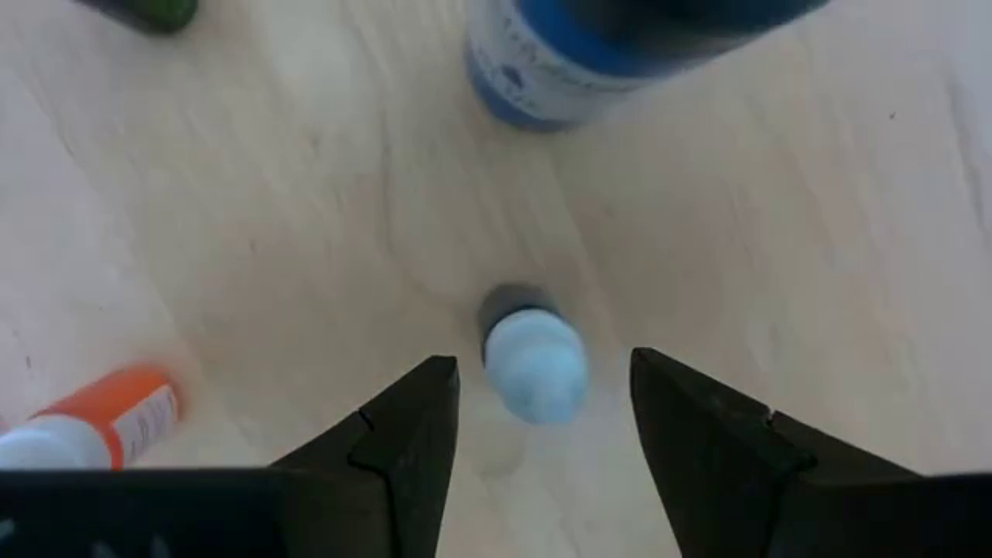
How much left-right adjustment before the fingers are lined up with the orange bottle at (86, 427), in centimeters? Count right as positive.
-9.0
